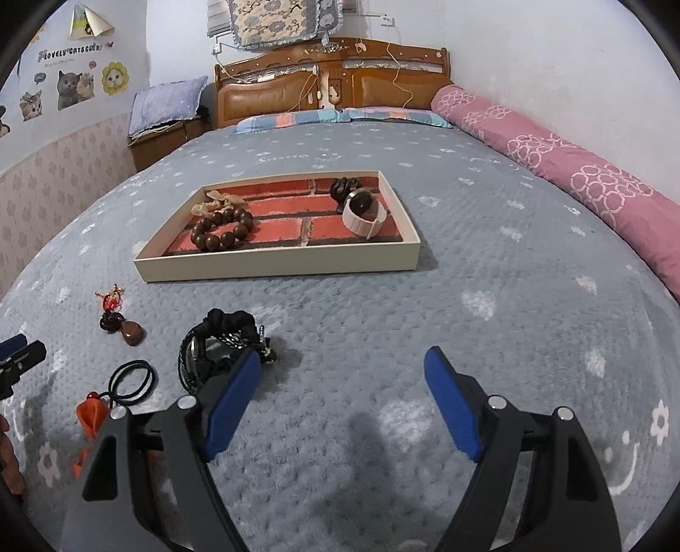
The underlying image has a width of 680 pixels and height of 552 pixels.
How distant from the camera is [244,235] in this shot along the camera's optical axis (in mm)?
316

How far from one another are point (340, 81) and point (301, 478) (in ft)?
6.66

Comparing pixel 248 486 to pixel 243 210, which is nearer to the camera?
pixel 248 486

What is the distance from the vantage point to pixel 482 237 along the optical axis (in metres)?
0.31

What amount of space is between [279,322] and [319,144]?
0.75 meters

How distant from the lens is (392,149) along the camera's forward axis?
0.72 meters

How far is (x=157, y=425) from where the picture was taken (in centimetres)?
6.0

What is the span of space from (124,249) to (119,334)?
0.22 metres

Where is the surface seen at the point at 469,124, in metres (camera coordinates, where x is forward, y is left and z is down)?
(1.031, -0.644, -0.773)

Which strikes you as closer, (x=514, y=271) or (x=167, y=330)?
(x=167, y=330)

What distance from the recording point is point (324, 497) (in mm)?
110

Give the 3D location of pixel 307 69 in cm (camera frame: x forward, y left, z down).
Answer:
(144.9, 24.2, -152.9)

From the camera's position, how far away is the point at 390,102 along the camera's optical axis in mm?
1501

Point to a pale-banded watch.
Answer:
(365,216)

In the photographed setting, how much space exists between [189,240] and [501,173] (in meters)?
0.71

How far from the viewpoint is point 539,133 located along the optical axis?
675 millimetres

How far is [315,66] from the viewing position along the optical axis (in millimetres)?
1441

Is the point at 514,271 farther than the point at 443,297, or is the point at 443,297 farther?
the point at 514,271
